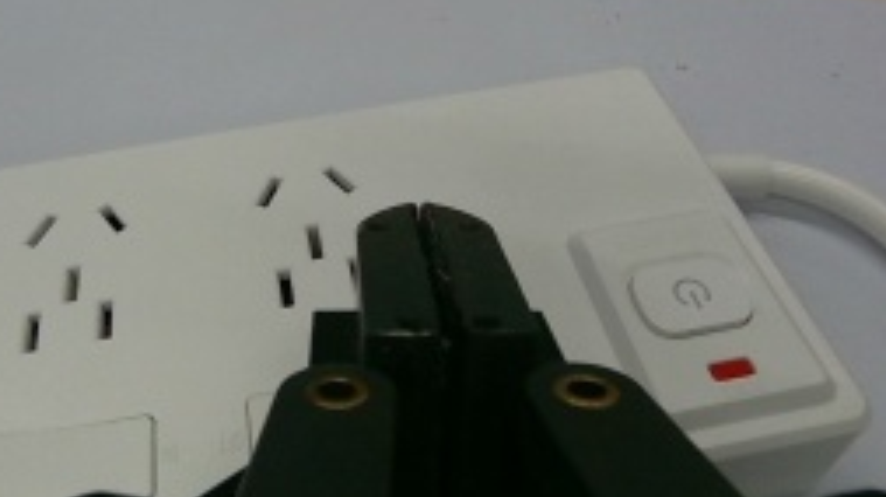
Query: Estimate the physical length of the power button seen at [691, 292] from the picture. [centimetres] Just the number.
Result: 1.8
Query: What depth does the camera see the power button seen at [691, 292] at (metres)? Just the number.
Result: 0.122
